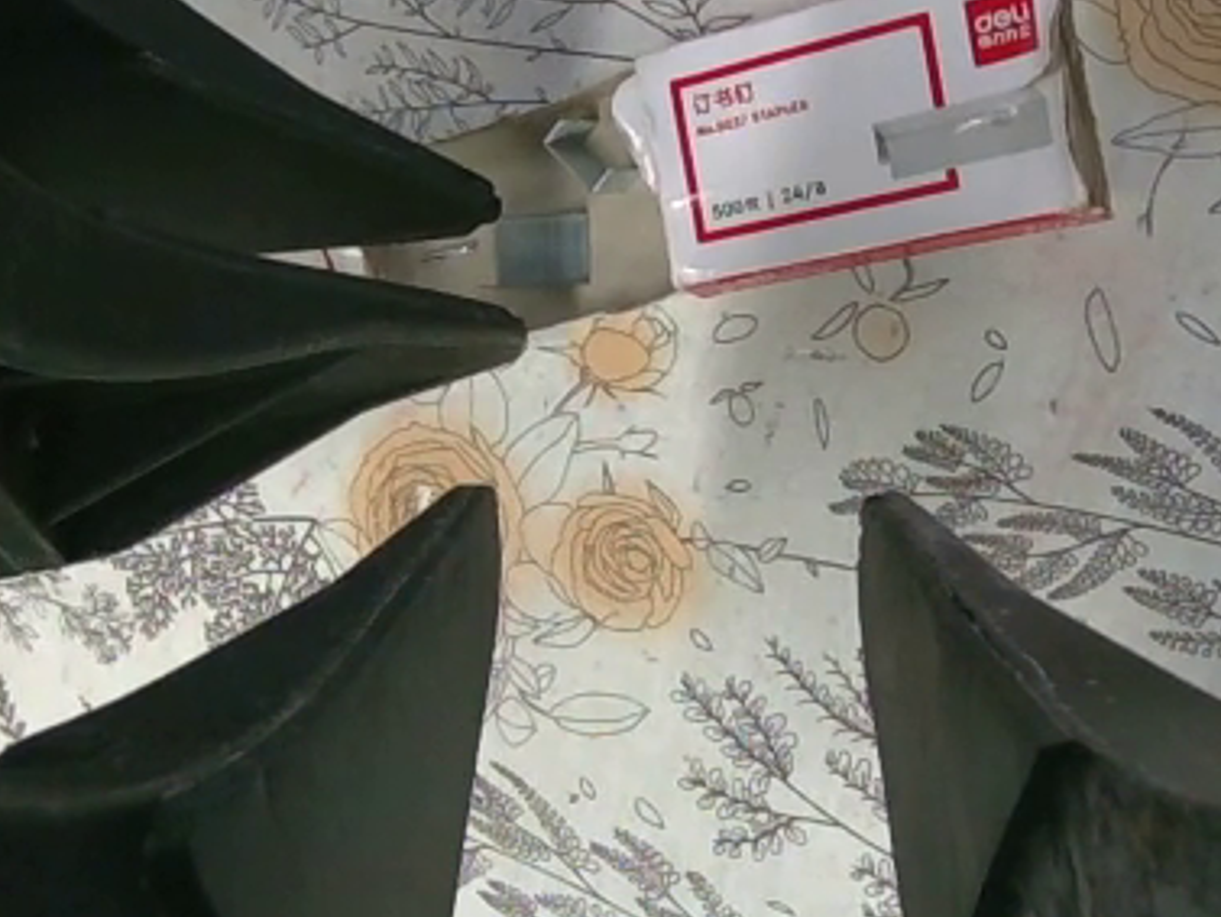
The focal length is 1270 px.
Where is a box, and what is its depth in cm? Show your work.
Position in the image: (898, 121)
Edges: (644, 168), (1082, 79)
Apparent size = sqrt((1082 - 644)^2 + (168 - 79)^2) = 447 px
Real size ≈ 6.9 cm
Depth = focal length * real size / apparent size = 1270 * 6.9 / 447 = 19.6 cm
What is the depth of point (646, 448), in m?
0.228
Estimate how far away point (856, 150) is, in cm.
19.2
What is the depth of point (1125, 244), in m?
0.191
